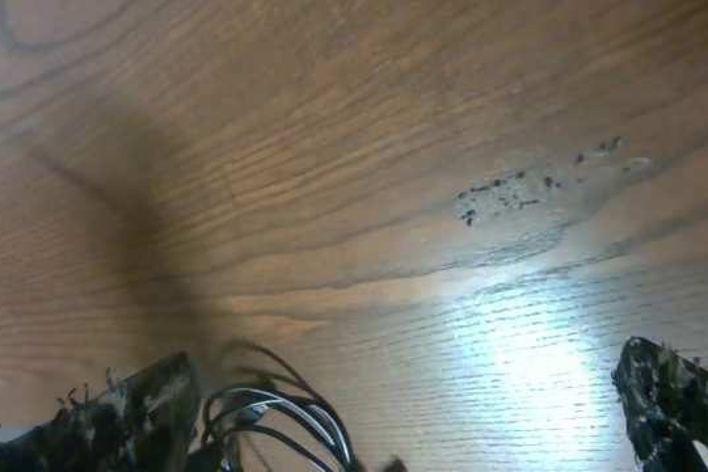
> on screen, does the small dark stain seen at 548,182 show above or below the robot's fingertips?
Above
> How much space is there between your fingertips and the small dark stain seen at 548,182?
12.5cm
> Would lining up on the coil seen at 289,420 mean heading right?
No
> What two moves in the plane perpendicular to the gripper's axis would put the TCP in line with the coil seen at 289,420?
Left: 7.8cm, down: 17.7cm
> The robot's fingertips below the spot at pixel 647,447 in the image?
No
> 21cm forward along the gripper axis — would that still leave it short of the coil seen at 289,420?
No
